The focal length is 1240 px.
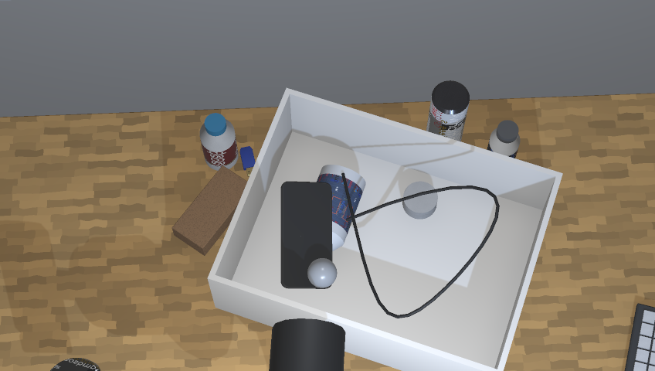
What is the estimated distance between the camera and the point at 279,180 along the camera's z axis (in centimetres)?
180.8

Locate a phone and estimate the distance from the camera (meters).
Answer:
(304, 230), 1.690 meters

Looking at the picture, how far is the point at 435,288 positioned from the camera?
5.705 ft

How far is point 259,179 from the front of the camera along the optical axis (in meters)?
1.712

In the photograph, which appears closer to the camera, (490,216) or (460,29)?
(490,216)

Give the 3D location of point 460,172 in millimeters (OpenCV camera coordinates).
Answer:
(190, -18, 1770)

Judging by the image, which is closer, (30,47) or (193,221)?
(193,221)

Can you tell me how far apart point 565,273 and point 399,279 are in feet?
0.772

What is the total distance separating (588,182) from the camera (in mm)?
1808

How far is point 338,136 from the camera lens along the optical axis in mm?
1801

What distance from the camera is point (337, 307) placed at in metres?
1.728

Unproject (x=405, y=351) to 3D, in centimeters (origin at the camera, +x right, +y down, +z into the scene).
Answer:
(10.1, 21.5, 161.0)

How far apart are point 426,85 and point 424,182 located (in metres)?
0.811

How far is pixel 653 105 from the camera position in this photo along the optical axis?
1.859 meters

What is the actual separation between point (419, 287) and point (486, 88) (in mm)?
935

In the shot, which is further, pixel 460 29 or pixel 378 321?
pixel 460 29

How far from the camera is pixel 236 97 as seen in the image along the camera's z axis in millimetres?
2579

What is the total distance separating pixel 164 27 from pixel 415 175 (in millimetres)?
723
